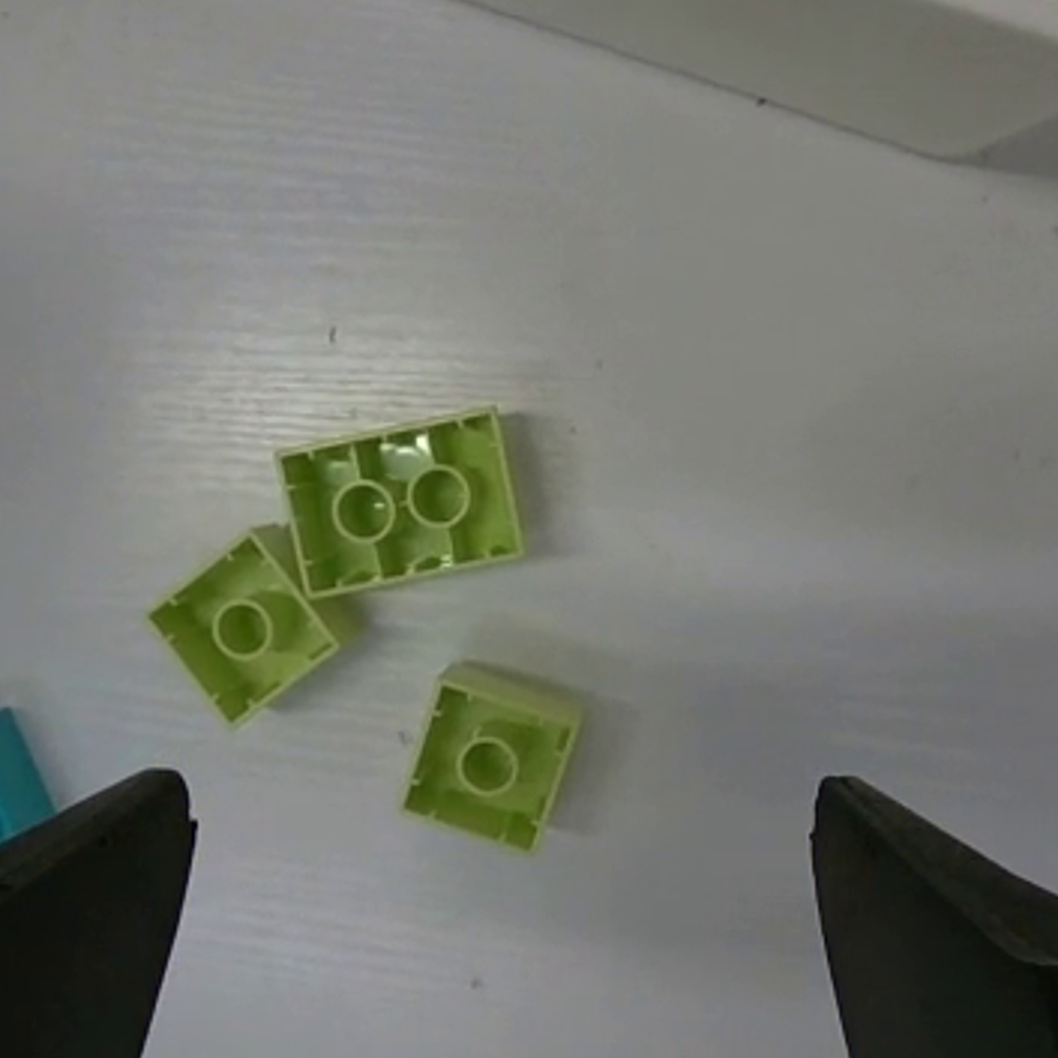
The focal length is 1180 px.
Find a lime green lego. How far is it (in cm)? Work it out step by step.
Location: (412, 502)
Edge pixels: (294, 525), (511, 482)
Apparent size = sqrt((511 - 294)^2 + (525 - 482)^2) = 221 px
True size ≈ 4.6 cm
Distance from the camera = focal length * true size / apparent size = 1180 * 4.6 / 221 = 24.6 cm
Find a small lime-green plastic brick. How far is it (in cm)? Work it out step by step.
Location: (247, 630)
Edge pixels: (211, 567), (301, 679)
Apparent size = sqrt((301 - 211)^2 + (679 - 567)^2) = 144 px
True size ≈ 3.1 cm
Distance from the camera = focal length * true size / apparent size = 1180 * 3.1 / 144 = 25.4 cm
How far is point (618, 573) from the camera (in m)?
0.263
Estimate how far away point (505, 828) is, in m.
0.257
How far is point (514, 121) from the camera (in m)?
0.249
